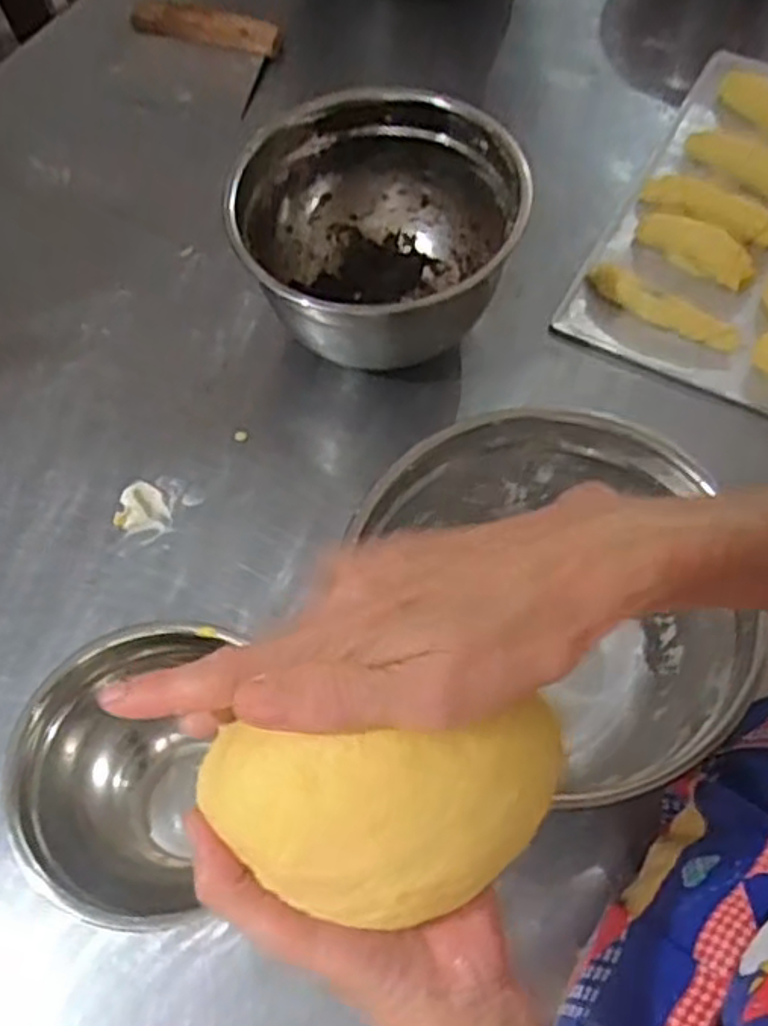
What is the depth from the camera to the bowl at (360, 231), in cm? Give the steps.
Edge pixels: (223, 218), (529, 218)
Physical size across the line of sight ≈ 23.2 cm
Size in pixels = 529 − 223 = 306 px
Focal length ≈ 870 px
Distance from the camera = focal length × physical size ÷ size in pixels = 870 × 23.2 ÷ 306 = 66.0 cm
